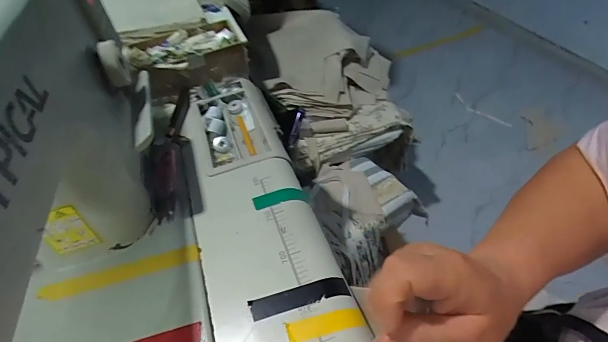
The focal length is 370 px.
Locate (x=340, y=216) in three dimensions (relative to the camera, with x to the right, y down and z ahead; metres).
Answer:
(0.071, 0.090, 0.727)

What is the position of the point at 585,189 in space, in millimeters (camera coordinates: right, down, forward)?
(238, 15, 312)

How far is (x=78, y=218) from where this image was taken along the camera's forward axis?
30.6 cm

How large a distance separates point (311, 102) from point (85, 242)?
653 millimetres

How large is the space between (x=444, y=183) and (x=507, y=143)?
0.948ft

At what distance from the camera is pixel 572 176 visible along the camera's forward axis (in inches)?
12.86

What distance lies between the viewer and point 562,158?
1.152 ft

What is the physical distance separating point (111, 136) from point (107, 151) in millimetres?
17

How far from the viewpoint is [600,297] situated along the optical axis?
0.399 metres

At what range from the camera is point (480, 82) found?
1524 millimetres

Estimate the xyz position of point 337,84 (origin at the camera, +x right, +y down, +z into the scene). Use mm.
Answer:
(84, -213, 910)

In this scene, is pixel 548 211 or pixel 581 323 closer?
pixel 548 211

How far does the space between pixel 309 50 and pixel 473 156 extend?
0.738 m

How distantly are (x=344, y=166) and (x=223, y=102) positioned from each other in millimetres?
397

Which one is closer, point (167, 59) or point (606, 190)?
point (606, 190)

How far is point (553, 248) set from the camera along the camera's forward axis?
28.9cm

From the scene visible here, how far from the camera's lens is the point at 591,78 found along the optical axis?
4.157 ft

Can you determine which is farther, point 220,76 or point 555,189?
point 220,76

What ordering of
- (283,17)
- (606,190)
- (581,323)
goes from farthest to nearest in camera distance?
(283,17), (581,323), (606,190)

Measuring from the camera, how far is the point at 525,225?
12.16 inches

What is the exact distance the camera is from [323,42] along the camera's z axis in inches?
37.76

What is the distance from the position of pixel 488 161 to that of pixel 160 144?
1221 millimetres

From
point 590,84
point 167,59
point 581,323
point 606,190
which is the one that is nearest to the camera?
point 606,190
